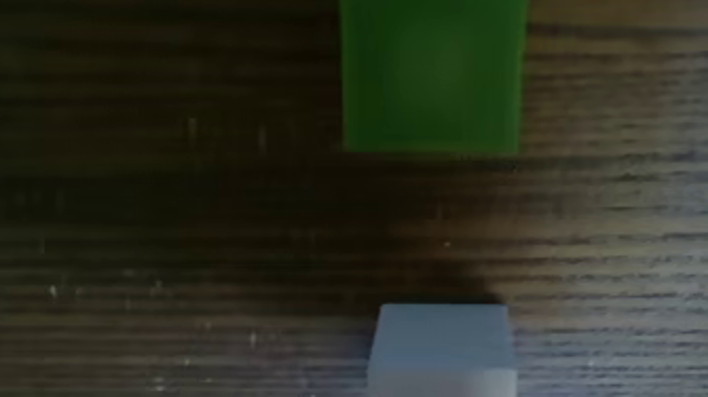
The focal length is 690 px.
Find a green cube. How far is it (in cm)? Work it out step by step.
Pixel: (434, 11)
Edges: (343, 57), (520, 57)
Apparent size = 520 - 343 = 177 px
Actual size ~ 2.5 cm
Depth = focal length * actual size / apparent size = 690 * 2.5 / 177 = 9.7 cm
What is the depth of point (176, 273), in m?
0.138
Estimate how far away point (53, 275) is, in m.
0.139
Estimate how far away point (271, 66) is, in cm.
12.2
